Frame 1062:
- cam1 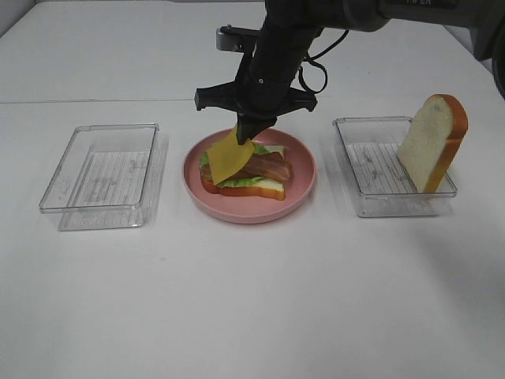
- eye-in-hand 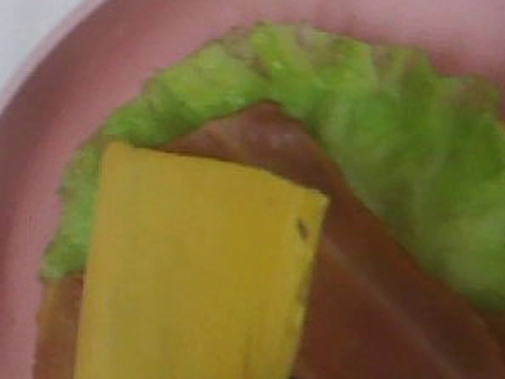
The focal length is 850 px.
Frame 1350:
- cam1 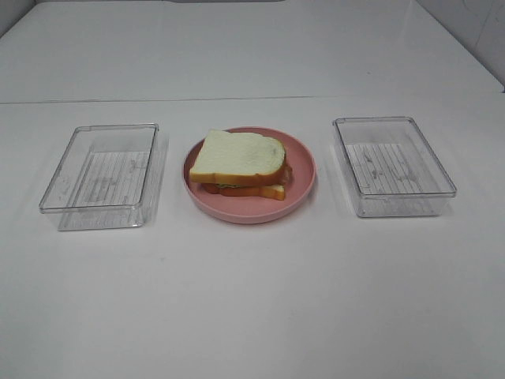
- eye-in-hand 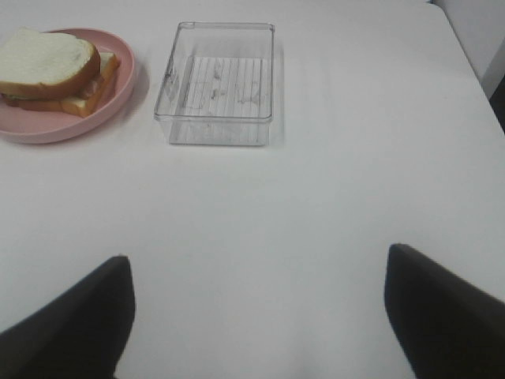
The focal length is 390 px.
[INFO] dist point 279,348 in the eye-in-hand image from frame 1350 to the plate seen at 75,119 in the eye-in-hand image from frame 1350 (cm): 36.3
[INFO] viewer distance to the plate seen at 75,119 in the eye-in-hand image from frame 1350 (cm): 49.4
